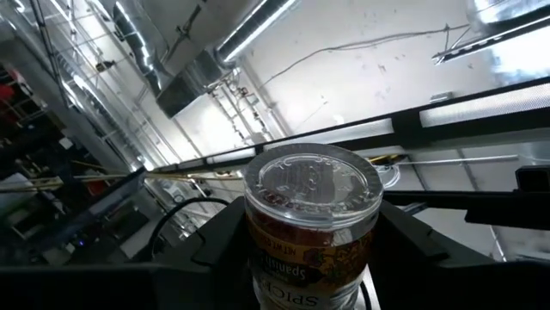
> Tell me: the point at column 290, row 60 or the point at column 338, row 215, which is nearer the camera?
point at column 338, row 215
> Depth reading at the spice jar at pixel column 311, row 226, in feet?
0.2
> Estimate depth: the point at column 209, row 117. I need it in feet.
10.1
> Give me the direct distance from the point at column 235, row 89 to the spice jar at pixel column 311, row 226. I need it in feet.
8.7
> What is the depth value of the point at column 428, row 59, in feet?
5.3
> how far away is the point at column 428, row 59 from the point at column 290, row 60
I need it in feet.
3.1
